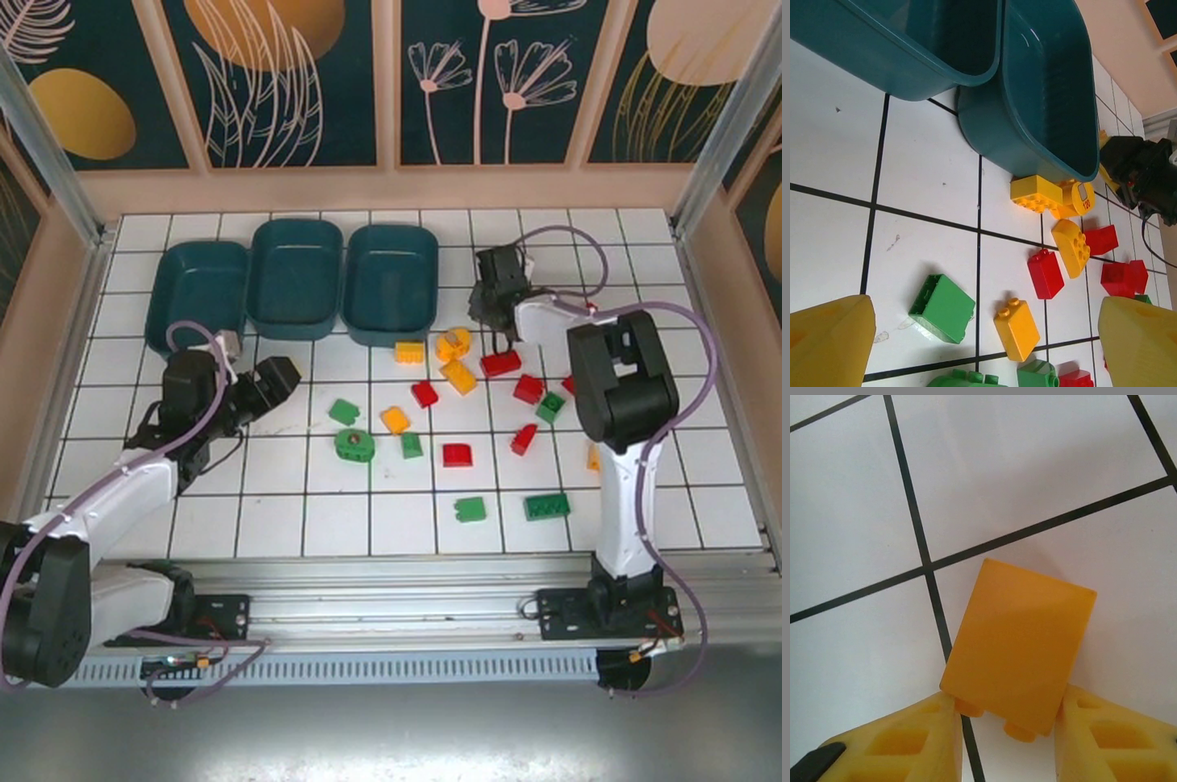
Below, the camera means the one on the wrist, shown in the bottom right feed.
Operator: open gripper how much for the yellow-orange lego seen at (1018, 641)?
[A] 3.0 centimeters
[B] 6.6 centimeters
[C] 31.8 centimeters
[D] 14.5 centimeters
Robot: [A] 3.0 centimeters
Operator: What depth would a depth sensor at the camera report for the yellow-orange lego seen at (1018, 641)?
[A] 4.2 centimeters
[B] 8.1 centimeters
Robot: [B] 8.1 centimeters
